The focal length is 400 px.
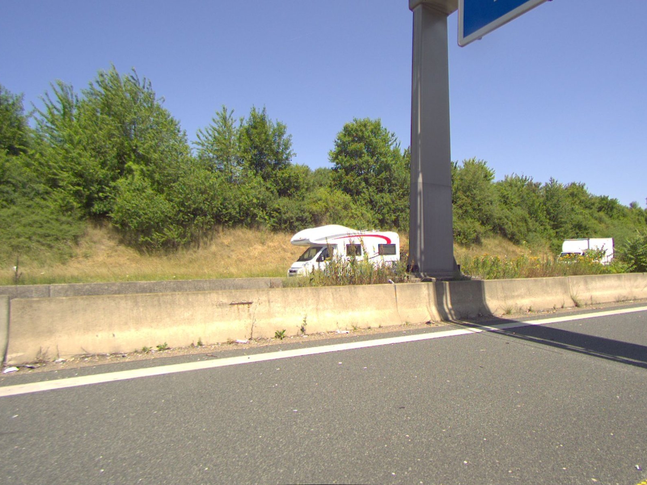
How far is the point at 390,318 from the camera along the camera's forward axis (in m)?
7.54

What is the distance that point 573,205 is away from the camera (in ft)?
204

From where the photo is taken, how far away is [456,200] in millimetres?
48256

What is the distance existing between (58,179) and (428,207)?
2635cm

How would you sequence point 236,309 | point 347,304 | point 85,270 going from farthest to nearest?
1. point 85,270
2. point 347,304
3. point 236,309

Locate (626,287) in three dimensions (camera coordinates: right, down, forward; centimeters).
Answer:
(947, 134, 1230)

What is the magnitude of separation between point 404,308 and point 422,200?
106 inches

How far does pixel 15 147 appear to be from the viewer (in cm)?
2971

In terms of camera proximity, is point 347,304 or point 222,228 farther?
point 222,228

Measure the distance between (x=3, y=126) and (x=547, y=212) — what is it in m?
61.1

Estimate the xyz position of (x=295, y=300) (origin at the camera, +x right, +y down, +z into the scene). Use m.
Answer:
(-0.48, 0.95, 6.75)

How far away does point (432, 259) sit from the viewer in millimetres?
9307

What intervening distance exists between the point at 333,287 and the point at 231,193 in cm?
2909

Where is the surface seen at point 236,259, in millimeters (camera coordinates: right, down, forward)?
(-6455, 1197, 29751)

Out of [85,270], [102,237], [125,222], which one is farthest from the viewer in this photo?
[125,222]

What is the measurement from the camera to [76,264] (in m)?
24.1

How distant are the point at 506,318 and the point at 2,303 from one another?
8.42 metres

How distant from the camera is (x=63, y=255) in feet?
79.6

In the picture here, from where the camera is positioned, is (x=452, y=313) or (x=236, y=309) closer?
(x=236, y=309)

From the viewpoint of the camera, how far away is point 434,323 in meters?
7.58

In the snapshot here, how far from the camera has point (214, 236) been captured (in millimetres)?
31795

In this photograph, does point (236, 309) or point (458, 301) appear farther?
point (458, 301)

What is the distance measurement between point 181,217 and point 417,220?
27.1m
